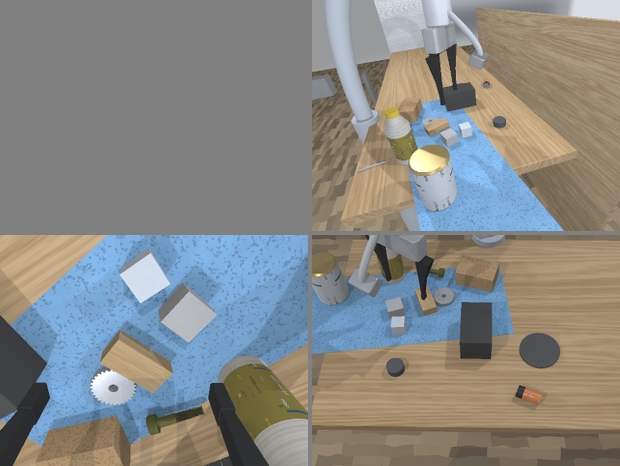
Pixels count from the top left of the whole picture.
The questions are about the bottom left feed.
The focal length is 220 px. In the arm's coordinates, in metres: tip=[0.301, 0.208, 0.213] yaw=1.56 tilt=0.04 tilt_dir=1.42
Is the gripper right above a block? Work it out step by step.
Block: pixel (186, 313)
Going straight down, the gripper lands at: (132, 308)
Gap right in the image ≈ 0.048 m
Gap up in the image ≈ 0.007 m (measured parallel to the ground, though from here the point appears below the landing spot)
Image right, in the arm's axes = (cos(yaw), sin(yaw)) = (cos(1.56), sin(1.56)) = (0.011, 1.000)
Image up, in the arm's axes = (-sin(yaw), cos(yaw)) = (-1.000, 0.011)
Move = gap right × image right + gap up × image up = 0.048 × (0.011, 1.000) + 0.007 × (-1.000, 0.011) = (-0.006, 0.048) m
Goal = tip + move = (0.301, 0.208) + (-0.006, 0.048) = (0.295, 0.256) m
Length of the move = √((-0.006)² + 0.048²) = 0.048 m
Lined up (within 0.02 m)? 0.048 ≥ 0.02, so no
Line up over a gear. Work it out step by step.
Gear: pixel (110, 391)
Going straight down, the gripper lands at: (132, 308)
Gap right in the image ≈ -0.029 m
Gap up in the image ≈ -0.099 m
Image right, in the arm's axes = (cos(yaw), sin(yaw)) = (cos(1.56), sin(1.56)) = (0.011, 1.000)
Image up, in the arm's axes = (-sin(yaw), cos(yaw)) = (-1.000, 0.011)
Move = gap right × image right + gap up × image up = -0.029 × (0.011, 1.000) + (-0.099) × (-1.000, 0.011) = (0.099, -0.030) m
Goal = tip + move = (0.301, 0.208) + (0.099, -0.030) = (0.400, 0.178) m
Length of the move = √(0.099² + (-0.030)²) = 0.103 m
Already lined up (within 0.02 m)? 0.103 ≥ 0.02, so no
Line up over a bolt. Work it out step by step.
Bolt: pixel (172, 419)
Going straight down, the gripper lands at: (132, 308)
Gap right in the image ≈ 0.044 m
Gap up in the image ≈ -0.140 m
Image right, in the arm's axes = (cos(yaw), sin(yaw)) = (cos(1.56), sin(1.56)) = (0.011, 1.000)
Image up, in the arm's axes = (-sin(yaw), cos(yaw)) = (-1.000, 0.011)
Move = gap right × image right + gap up × image up = 0.044 × (0.011, 1.000) + (-0.140) × (-1.000, 0.011) = (0.140, 0.042) m
Goal = tip + move = (0.301, 0.208) + (0.140, 0.042) = (0.441, 0.250) m
Length of the move = √(0.140² + 0.042²) = 0.146 m
Already lined up (within 0.02 m)? 0.146 ≥ 0.02, so no
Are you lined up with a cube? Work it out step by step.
Cube: pixel (143, 276)
Going straight down, the gripper lands at: (132, 308)
Gap right in the image ≈ 0.011 m
Gap up in the image ≈ 0.040 m
Image right, in the arm's axes = (cos(yaw), sin(yaw)) = (cos(1.56), sin(1.56)) = (0.011, 1.000)
Image up, in the arm's axes = (-sin(yaw), cos(yaw)) = (-1.000, 0.011)
Move = gap right × image right + gap up × image up = 0.011 × (0.011, 1.000) + 0.040 × (-1.000, 0.011) = (-0.040, 0.011) m
Goal = tip + move = (0.301, 0.208) + (-0.040, 0.011) = (0.261, 0.219) m
Length of the move = √((-0.040)² + 0.011²) = 0.041 m
Lined up (within 0.02 m)? 0.041 ≥ 0.02, so no
